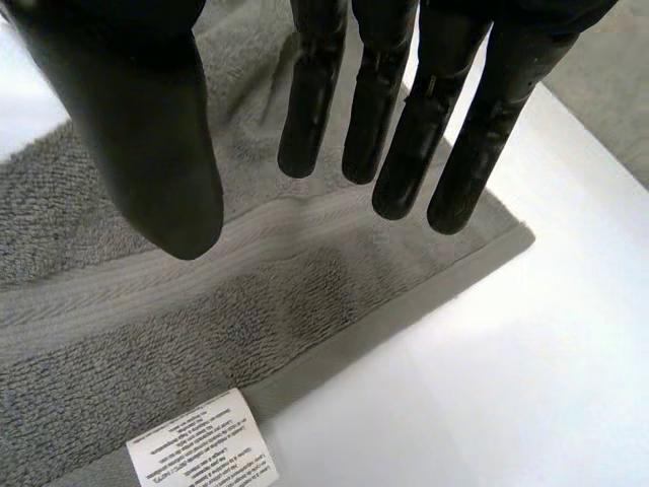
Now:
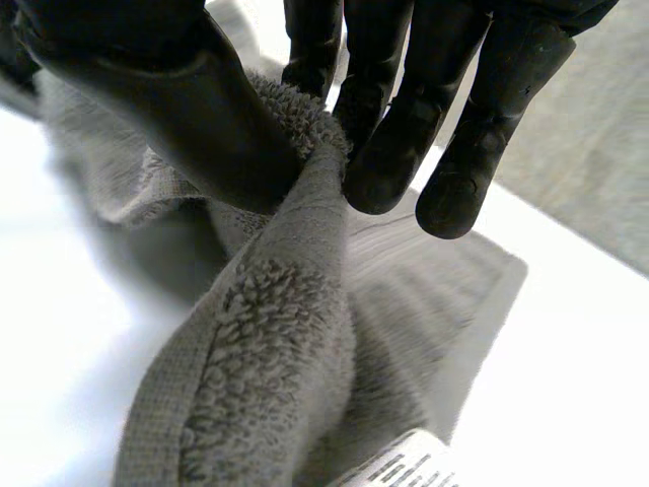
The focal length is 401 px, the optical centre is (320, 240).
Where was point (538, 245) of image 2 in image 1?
[592, 206]
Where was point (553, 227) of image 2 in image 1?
[626, 187]
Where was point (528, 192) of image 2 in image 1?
[616, 140]
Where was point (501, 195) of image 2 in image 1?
[580, 139]
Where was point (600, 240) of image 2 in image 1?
out of view
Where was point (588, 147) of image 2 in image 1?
out of view
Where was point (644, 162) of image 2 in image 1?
out of view
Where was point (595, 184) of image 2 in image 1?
out of view
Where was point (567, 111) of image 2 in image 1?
out of view
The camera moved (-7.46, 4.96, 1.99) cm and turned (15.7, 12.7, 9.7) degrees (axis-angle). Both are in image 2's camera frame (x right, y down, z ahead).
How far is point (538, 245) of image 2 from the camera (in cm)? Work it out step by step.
In image 1: (592, 206)
Lens distortion: small
Corrected for the turn = (592, 206) rotated by (-15.7, -12.7, -9.7) degrees = (478, 281)
Shift in x = 478 - 538 = -60 px
Pixels from centre = 478 - 320 = 158 px
Depth = (focal length * move right - pixels from centre * move ahead) / shift = (401 * (-7.46) - 158 * 1.99) / (-60) = (-2991.46 - 314.42) / (-60) = -3305.88 / (-60) = 55.1 cm
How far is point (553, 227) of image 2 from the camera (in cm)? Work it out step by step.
In image 1: (626, 187)
Lens distortion: small
Corrected for the turn = (626, 187) rotated by (-15.7, -12.7, -9.7) degrees = (499, 260)
Shift in x = 499 - 553 = -54 px
Pixels from centre = 499 - 320 = 179 px
Depth = (focal length * move right - pixels from centre * move ahead) / shift = (401 * (-7.46) - 179 * 1.99) / (-54) = (-2991.46 - 356.21) / (-54) = -3347.67 / (-54) = 62.0 cm
